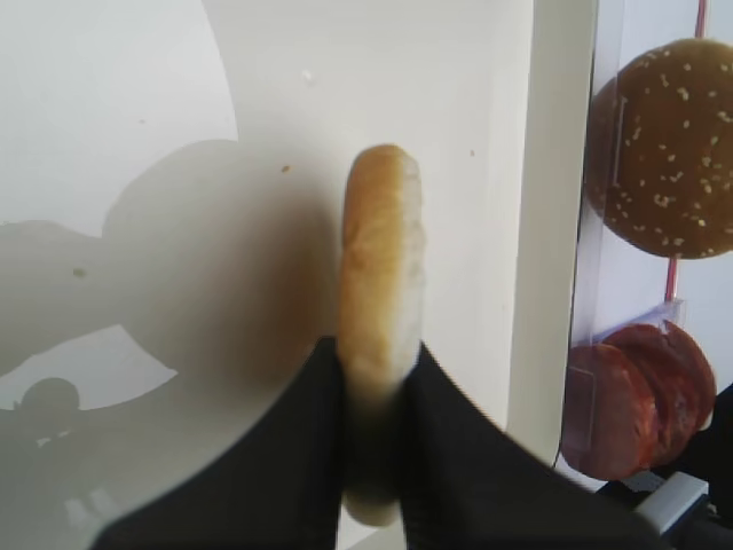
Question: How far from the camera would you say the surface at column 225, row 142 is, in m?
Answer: About 0.157m

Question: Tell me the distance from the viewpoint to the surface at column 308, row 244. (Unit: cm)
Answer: About 18.1cm

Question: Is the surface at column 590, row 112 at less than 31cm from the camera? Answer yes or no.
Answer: Yes

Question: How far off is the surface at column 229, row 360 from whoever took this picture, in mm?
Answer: About 169mm

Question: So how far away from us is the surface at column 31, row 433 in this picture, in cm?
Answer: About 13.7cm

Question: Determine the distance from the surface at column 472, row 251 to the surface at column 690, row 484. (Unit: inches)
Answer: About 13.7in

